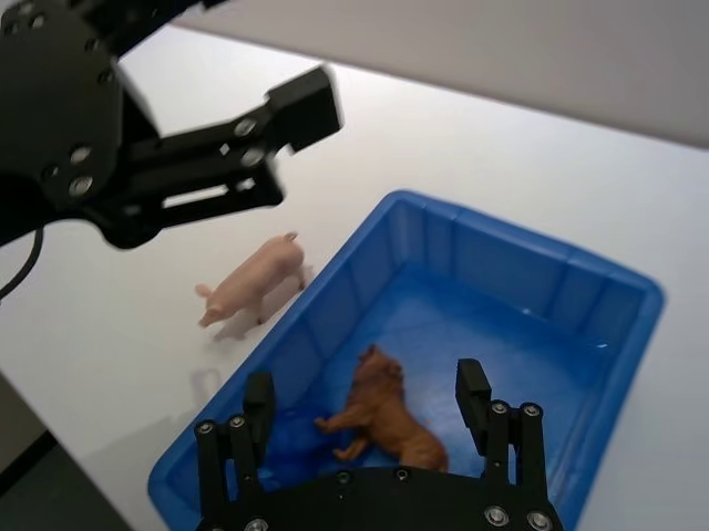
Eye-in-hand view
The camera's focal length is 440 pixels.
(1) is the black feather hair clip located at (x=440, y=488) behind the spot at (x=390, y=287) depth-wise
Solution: I can't spot any black feather hair clip.
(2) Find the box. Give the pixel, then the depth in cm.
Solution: (x=521, y=242), 27 cm
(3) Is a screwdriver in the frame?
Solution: no
